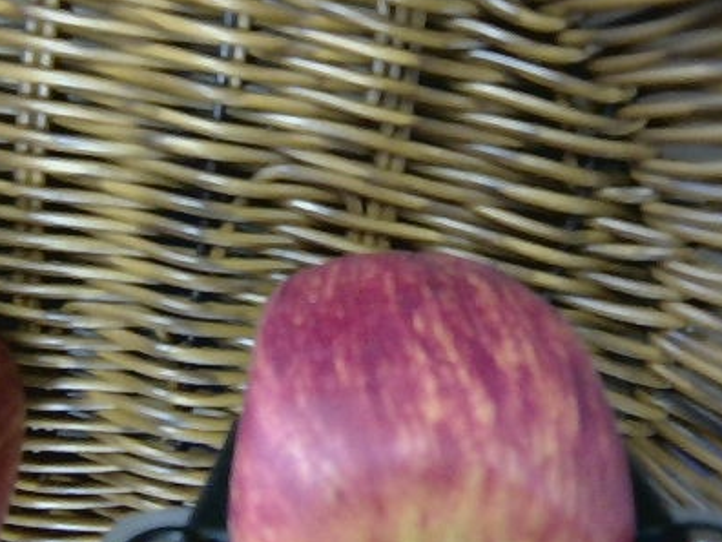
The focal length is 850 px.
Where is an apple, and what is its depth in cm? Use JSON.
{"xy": [429, 475], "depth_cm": 10.5}
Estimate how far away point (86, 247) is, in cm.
15.9
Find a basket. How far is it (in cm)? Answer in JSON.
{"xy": [124, 37], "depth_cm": 14.7}
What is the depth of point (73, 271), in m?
0.160
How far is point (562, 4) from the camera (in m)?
0.138
